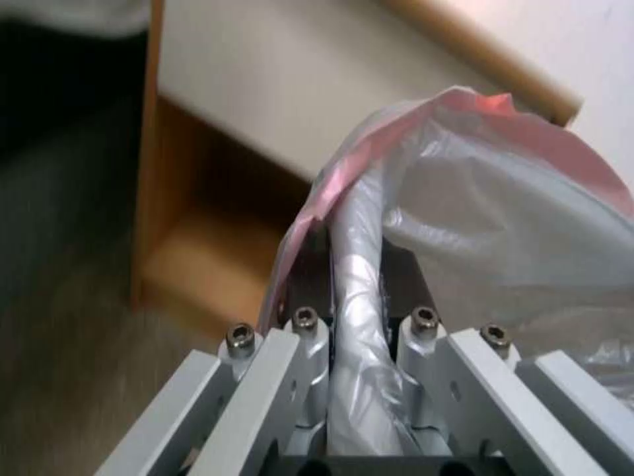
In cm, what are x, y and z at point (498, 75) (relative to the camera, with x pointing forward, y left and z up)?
(26.8, -15.1, 10.3)

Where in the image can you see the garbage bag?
(462, 219)

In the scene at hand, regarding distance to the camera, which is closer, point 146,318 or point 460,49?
point 460,49

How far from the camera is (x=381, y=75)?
0.291 m

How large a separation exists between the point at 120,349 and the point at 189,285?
11.0cm

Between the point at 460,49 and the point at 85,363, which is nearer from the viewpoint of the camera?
the point at 460,49

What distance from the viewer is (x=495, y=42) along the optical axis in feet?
0.826

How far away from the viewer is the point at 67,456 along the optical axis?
0.357 m

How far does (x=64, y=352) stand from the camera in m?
0.411

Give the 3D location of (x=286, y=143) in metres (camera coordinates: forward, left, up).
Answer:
(0.332, 0.032, 0.073)

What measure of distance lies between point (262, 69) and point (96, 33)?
16.5cm

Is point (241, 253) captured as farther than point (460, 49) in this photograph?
Yes

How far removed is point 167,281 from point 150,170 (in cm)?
13.2

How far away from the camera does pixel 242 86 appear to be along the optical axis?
0.314 m

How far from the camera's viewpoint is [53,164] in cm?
37.7

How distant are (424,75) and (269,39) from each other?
0.142m

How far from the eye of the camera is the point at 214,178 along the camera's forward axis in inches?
24.51

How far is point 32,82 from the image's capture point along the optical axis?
11.10 inches
